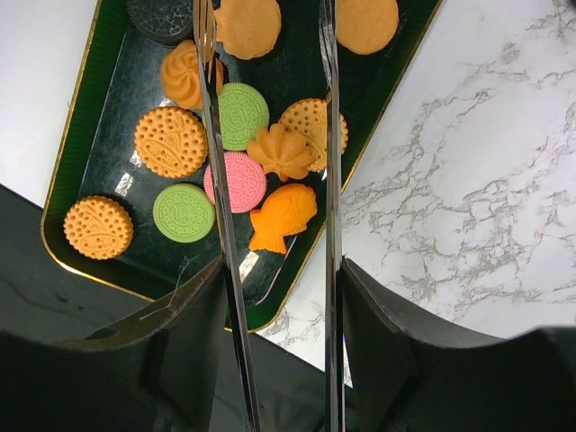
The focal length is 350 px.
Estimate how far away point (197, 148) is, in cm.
23.6
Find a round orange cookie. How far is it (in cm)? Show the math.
Location: (168, 134)
Opposite edges: (170, 106), (170, 177)
Apparent size = 177 - 106 = 71 px
Actual size ≈ 4.7 cm
Distance from the camera = focal length × actual size / apparent size = 350 × 4.7 / 71 = 23.2 cm
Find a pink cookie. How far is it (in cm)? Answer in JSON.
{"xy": [245, 173], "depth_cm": 24.5}
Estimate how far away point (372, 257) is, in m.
0.28
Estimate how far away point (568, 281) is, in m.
0.29
